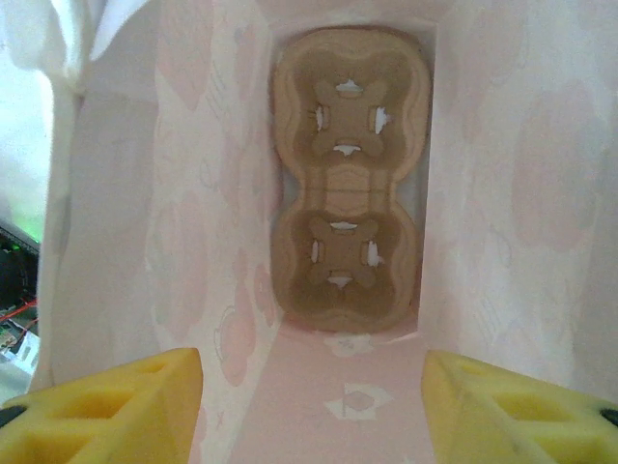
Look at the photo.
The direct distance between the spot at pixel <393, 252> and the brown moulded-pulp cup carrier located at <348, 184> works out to sixty-one millimetres.
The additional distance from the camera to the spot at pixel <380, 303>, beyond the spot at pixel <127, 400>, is two hundred twenty-two millimetres.
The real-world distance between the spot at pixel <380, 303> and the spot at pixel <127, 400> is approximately two hundred forty-one millimetres.
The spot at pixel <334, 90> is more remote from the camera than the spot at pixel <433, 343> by forty-one millimetres.
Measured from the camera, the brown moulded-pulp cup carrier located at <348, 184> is two hundred seventy millimetres away.
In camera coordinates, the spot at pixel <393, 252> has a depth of two hundred seventy-nine millimetres.
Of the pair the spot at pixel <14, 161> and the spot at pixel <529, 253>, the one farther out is the spot at pixel <14, 161>.
